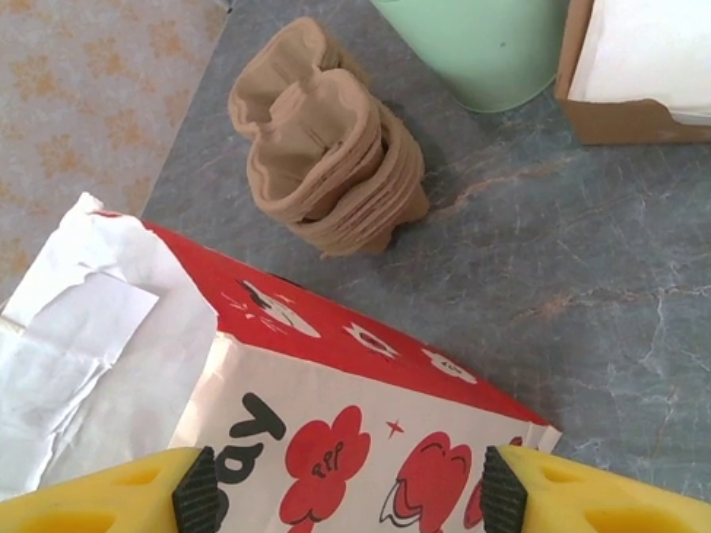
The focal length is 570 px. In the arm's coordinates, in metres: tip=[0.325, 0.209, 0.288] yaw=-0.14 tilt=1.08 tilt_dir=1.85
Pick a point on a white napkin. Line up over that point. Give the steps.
White napkin: pixel (698, 21)
Spot straight below the gripper: (674, 524)
Gap right in the picture ≈ 0.083 m
Gap up in the picture ≈ 0.256 m
Picture right, in the arm's axes = (cos(yaw), sin(yaw)) = (cos(-0.14), sin(-0.14)) = (0.990, -0.140)
Picture up, in the arm's axes = (-sin(yaw), cos(yaw)) = (0.140, 0.990)
Move = gap right · picture right + gap up · picture up = 0.083 · (0.990, -0.140) + 0.256 · (0.140, 0.990) = (0.118, 0.242) m
New position = tip + move = (0.325, 0.209) + (0.118, 0.242) = (0.443, 0.451) m
Length of the move = √(0.118² + 0.242²) = 0.269 m
Already lined up (within 0.02 m)? 0.269 ≥ 0.02, so no
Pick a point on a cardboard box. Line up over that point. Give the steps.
Cardboard box: pixel (643, 120)
Spot straight below the gripper: (674, 524)
Gap right in the picture ≈ 0.042 m, after correcting for the viewing angle (in raw pixels, the point is left of the landing spot)
Gap up in the picture ≈ 0.212 m
Picture right, in the arm's axes = (cos(yaw), sin(yaw)) = (cos(-0.14), sin(-0.14)) = (0.990, -0.140)
Picture up, in the arm's axes = (-sin(yaw), cos(yaw)) = (0.140, 0.990)
Move = gap right · picture right + gap up · picture up = 0.042 · (0.990, -0.140) + 0.212 · (0.140, 0.990) = (0.071, 0.204) m
New position = tip + move = (0.325, 0.209) + (0.071, 0.204) = (0.396, 0.413) m
Length of the move = √(0.071² + 0.204²) = 0.216 m
Already lined up (within 0.02 m)? 0.216 ≥ 0.02, so no
